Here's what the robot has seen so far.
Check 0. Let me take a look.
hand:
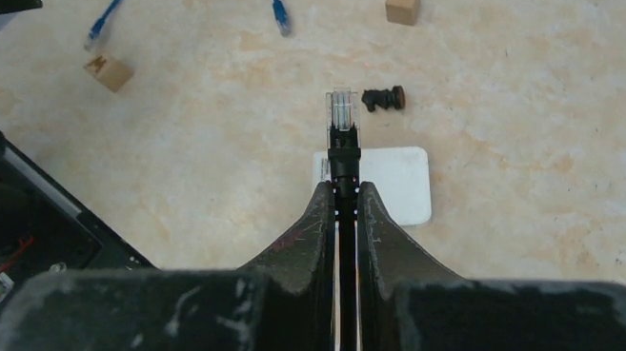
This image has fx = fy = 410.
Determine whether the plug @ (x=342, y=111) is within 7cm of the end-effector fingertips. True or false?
True.
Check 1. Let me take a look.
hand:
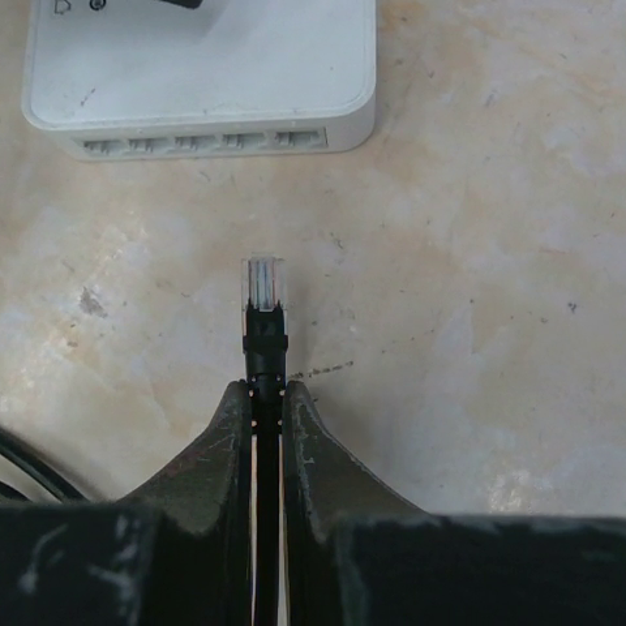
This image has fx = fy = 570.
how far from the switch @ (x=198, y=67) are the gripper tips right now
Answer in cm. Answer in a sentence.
The switch @ (x=198, y=67) is 9.4cm away.
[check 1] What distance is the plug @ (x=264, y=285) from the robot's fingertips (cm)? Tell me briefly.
Something like 2.9cm.
